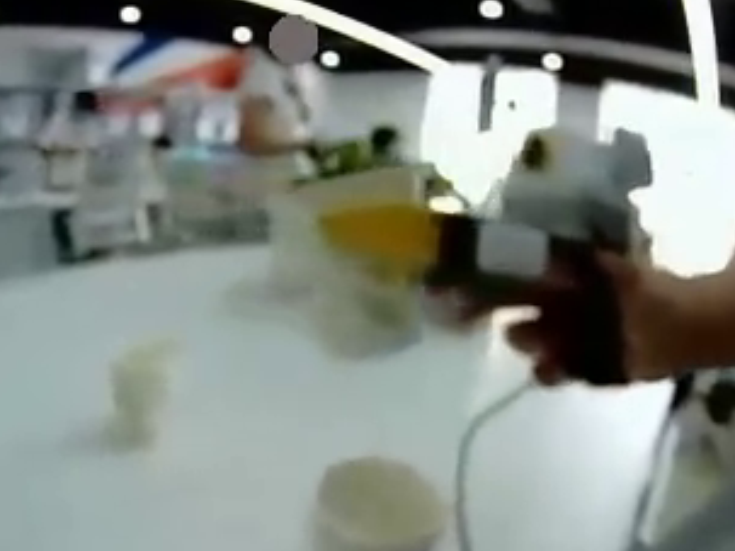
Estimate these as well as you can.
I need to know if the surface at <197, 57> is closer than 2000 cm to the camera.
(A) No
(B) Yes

B

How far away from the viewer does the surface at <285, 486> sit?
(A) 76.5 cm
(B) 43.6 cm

B

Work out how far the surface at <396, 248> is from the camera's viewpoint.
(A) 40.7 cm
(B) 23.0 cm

B

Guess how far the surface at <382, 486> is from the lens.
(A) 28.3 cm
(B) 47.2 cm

A

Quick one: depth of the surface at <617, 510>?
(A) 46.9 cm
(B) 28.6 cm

A

